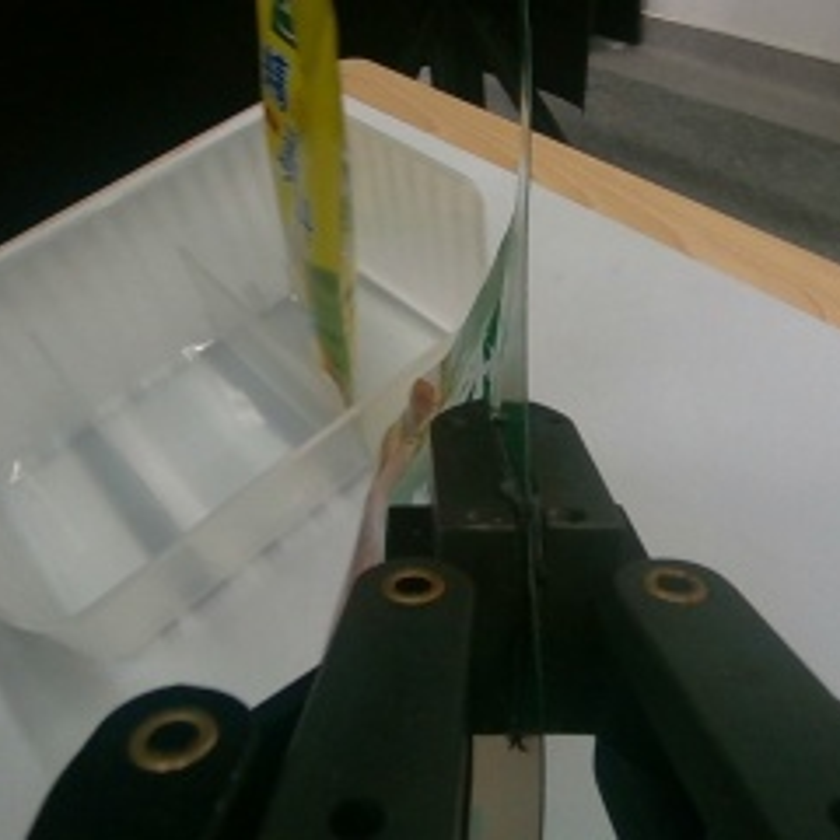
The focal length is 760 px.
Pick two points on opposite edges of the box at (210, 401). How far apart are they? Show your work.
Actual span ≈ 16.8 cm
Endpoints: (96, 198), (285, 534)
Apparent span = √((285 - 96)² + (534 - 198)²) = 386 px
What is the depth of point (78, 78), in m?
1.19
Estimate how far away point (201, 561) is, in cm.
28.2
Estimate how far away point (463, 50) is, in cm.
149.1
